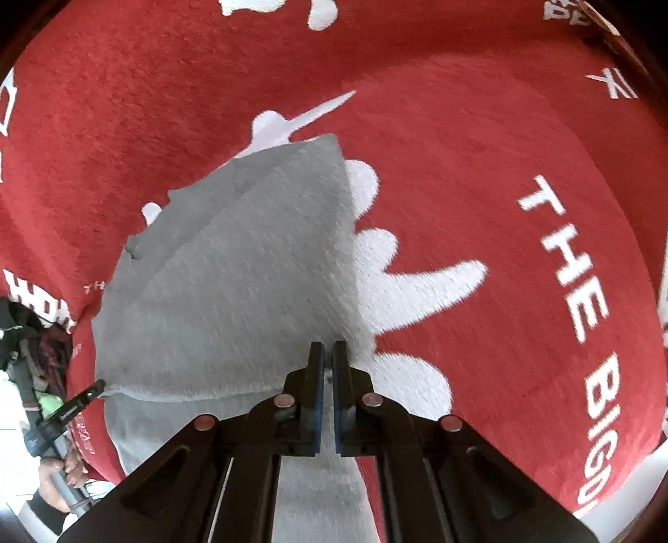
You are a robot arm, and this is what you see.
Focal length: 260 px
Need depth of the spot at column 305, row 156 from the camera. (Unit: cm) about 19.5 cm
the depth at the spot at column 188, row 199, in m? about 0.256 m
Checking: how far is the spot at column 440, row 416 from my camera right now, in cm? about 11.7 cm
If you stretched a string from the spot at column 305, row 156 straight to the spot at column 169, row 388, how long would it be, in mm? about 230 mm
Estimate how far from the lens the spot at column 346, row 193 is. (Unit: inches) about 6.7 in
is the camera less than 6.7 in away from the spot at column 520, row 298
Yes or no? yes
